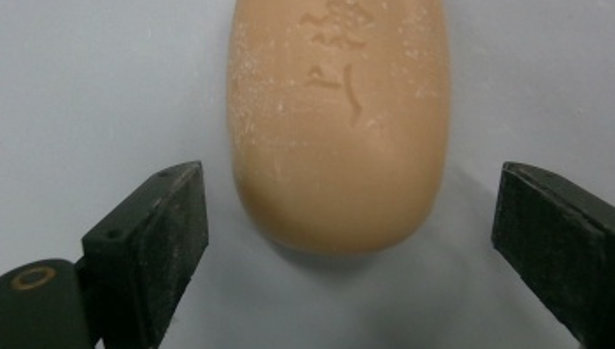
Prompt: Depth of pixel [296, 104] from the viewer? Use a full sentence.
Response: The picture puts pixel [296, 104] at a depth of 0.088m.

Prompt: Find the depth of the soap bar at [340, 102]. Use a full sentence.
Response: The depth at the soap bar at [340, 102] is 0.087m.

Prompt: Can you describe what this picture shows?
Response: A rounded tan-orange bar that looks like soap, with marks pressed into its top, lies on a plain grey surface between two dark gripper fingers.

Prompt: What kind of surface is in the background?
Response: A plain, smooth grey surface

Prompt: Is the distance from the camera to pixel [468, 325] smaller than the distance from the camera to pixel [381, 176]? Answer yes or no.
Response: no

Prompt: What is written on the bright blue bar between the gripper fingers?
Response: The bar isn't blue but a tan-orange color, and the marks pressed into it are hard to read.

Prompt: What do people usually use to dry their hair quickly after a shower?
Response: A hair dryer

